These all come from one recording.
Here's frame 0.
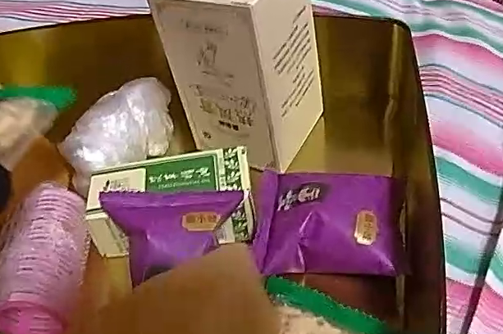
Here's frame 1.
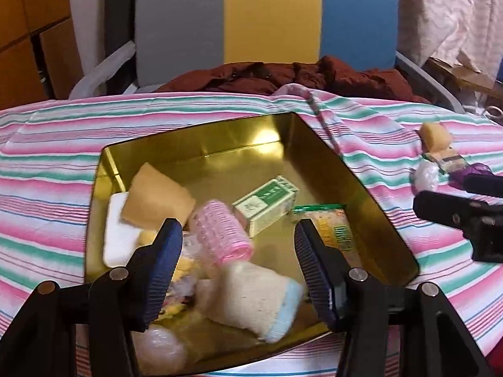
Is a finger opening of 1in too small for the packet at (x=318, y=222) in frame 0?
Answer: Yep
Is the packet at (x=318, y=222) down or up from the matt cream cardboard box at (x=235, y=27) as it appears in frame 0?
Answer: Down
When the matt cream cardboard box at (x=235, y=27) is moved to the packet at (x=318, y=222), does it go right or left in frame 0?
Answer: Right
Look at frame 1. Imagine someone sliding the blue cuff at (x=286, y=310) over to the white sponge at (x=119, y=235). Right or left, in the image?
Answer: Left
